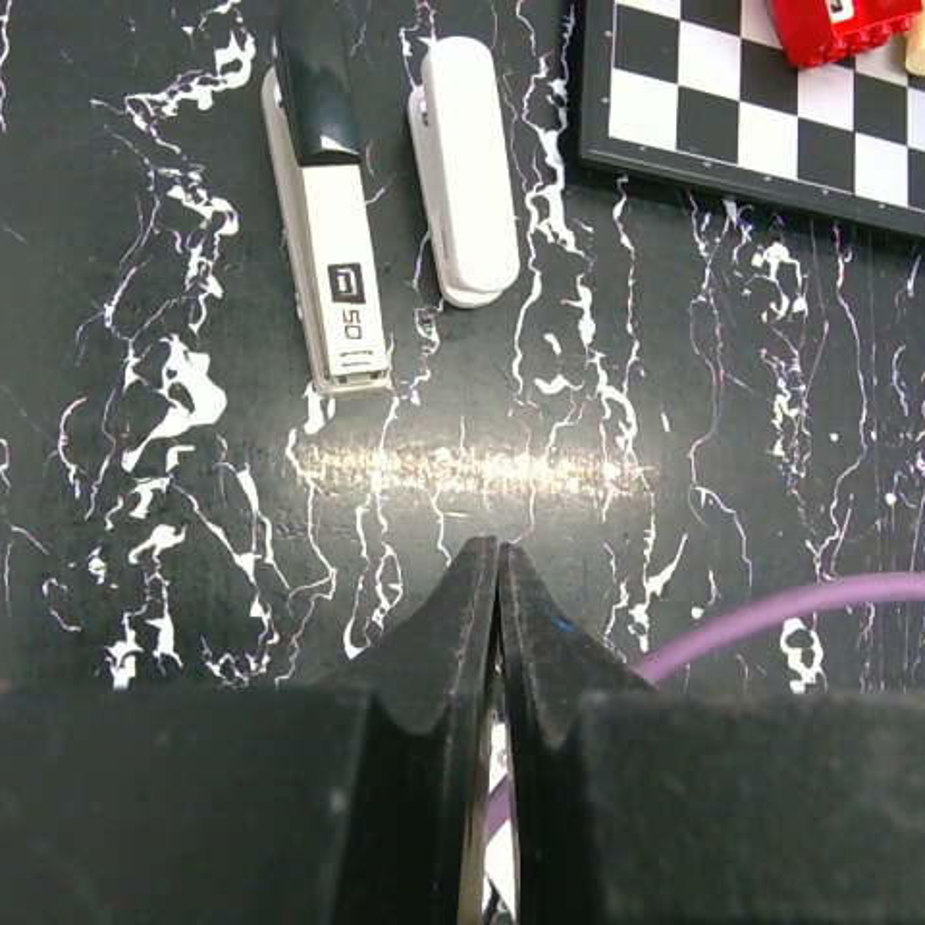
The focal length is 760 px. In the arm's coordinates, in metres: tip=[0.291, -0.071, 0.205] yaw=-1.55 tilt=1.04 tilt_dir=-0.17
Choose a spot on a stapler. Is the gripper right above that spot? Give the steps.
Stapler: pixel (309, 101)
Where the gripper would land: (365, 565)
Gap right in the image ~ -0.034 m
Gap up in the image ~ 0.174 m
Image right, in the arm's axes = (cos(yaw), sin(yaw)) = (cos(-1.55), sin(-1.55)) = (0.021, -1.000)
Image up, in the arm's axes = (-sin(yaw), cos(yaw)) = (1.000, 0.021)
Move = gap right * image right + gap up * image up = -0.034 * (0.021, -1.000) + 0.174 * (1.000, 0.021) = (0.173, 0.038) m
Goal = tip + move = (0.291, -0.071) + (0.173, 0.038) = (0.464, -0.033) m
Distance to move = sqrt(0.173**2 + 0.038**2) = 0.177 m
Lined up (within 0.02 m)? 0.177 >= 0.02, so no
